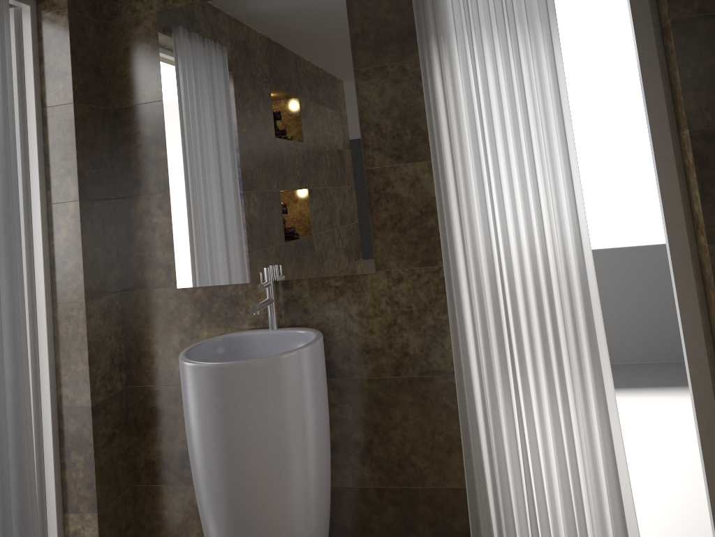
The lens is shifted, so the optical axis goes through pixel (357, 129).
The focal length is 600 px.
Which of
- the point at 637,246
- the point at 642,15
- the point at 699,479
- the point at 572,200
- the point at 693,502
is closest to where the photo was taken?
the point at 572,200

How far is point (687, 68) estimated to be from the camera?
6.26ft

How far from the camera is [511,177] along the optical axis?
6.51ft

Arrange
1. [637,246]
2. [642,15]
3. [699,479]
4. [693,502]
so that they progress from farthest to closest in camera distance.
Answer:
[637,246]
[699,479]
[693,502]
[642,15]

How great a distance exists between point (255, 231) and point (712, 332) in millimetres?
1558

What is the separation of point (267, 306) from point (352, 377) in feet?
1.26

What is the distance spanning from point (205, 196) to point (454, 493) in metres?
1.33

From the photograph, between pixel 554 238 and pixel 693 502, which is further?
pixel 693 502

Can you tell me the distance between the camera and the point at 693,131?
1.89m

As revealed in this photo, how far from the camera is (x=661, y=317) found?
4.18m

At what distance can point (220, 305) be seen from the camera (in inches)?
87.7

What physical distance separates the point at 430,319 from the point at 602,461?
2.18 ft

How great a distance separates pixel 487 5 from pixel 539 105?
1.26 feet

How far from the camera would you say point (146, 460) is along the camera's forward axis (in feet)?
7.39

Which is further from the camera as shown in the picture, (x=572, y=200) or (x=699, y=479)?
(x=699, y=479)

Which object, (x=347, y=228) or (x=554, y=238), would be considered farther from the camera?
(x=347, y=228)

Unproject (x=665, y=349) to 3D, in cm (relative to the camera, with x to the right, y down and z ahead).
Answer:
(213, 152, 416)

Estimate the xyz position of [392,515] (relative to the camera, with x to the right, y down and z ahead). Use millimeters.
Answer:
(116, 1291, 2020)

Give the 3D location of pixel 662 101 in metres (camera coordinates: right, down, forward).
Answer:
(1.02, -0.09, 2.01)

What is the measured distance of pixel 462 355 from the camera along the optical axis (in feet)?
6.42

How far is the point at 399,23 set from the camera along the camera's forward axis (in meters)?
2.15

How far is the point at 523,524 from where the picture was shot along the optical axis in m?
1.87

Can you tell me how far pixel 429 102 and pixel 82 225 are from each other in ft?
4.32
